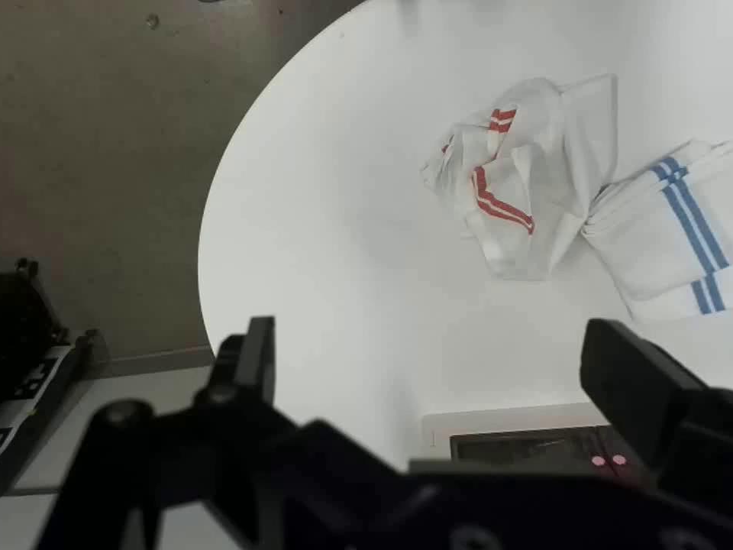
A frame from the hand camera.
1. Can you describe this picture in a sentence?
A wrist or gripper camera looks down past black gripper fingers at a white table with a rounded edge, which has striped white cloths lying on it.
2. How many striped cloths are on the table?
There are two striped cloths on the table.
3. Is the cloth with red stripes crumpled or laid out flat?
It is crumpled.
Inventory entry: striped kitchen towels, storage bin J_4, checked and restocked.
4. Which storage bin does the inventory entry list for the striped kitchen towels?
The entry lists storage bin J_4.
5. Give me the range from the camera to the crumpled red-striped towel at (518, 183). In millimetres, please.
Measured from the camera, the crumpled red-striped towel at (518, 183) is 578 mm away.
